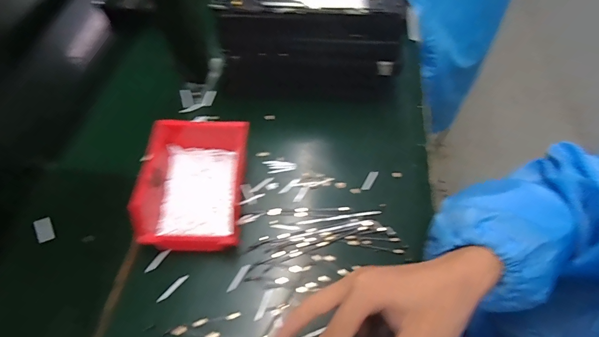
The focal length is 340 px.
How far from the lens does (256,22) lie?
43.8cm

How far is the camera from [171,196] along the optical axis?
406 mm

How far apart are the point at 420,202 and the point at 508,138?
41.00 inches

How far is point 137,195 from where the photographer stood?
1.180 feet

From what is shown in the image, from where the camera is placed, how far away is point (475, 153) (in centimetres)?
133.6

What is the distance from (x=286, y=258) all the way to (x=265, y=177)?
0.114 meters

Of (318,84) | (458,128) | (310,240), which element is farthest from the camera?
(458,128)

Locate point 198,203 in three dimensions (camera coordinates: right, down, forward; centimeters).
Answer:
(-12.0, 4.2, 40.4)

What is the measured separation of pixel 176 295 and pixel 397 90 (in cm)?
40.8

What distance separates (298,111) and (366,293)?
1.097ft

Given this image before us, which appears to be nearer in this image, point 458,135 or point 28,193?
point 28,193

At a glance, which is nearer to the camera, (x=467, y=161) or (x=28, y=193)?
(x=28, y=193)

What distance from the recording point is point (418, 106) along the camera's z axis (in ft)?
1.732

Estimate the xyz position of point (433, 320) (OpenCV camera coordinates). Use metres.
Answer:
(0.087, 0.098, 0.220)

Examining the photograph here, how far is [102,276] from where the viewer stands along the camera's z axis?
39.1cm

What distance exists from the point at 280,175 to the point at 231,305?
173 millimetres

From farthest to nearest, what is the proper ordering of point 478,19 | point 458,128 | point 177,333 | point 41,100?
point 458,128 > point 478,19 > point 41,100 > point 177,333

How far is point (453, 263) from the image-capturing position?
0.253m

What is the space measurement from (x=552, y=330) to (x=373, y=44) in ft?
1.252

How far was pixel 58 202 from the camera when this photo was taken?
422 millimetres

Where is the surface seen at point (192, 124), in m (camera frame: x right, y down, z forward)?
(-0.128, -0.052, 0.405)

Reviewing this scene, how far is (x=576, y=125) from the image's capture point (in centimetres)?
114.1

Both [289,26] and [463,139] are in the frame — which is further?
[463,139]
